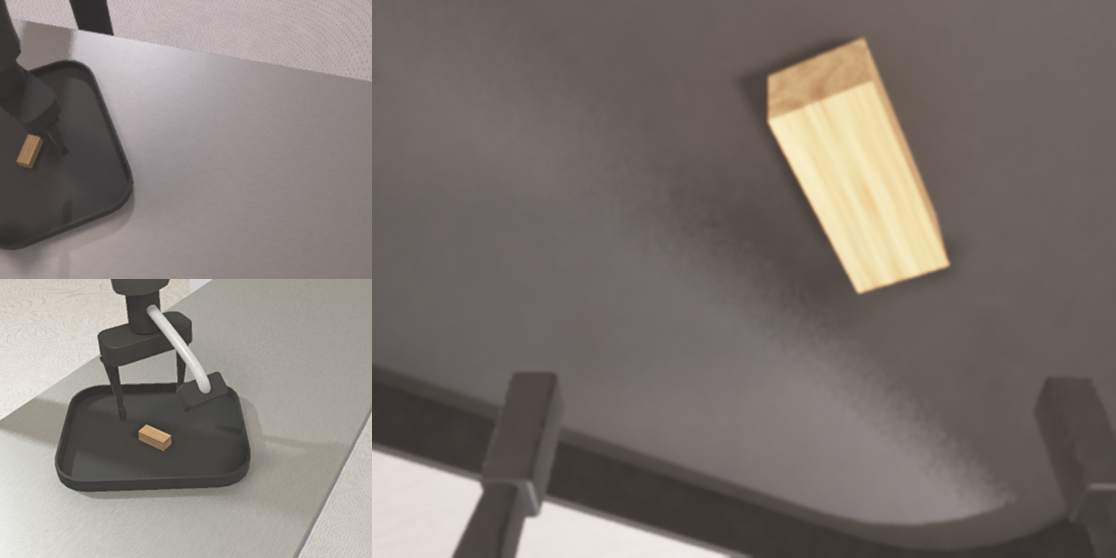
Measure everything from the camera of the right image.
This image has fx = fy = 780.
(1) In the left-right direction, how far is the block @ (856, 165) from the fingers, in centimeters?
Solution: right: 1.0 centimeters
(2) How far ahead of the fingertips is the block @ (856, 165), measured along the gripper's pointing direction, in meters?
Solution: about 0.026 meters
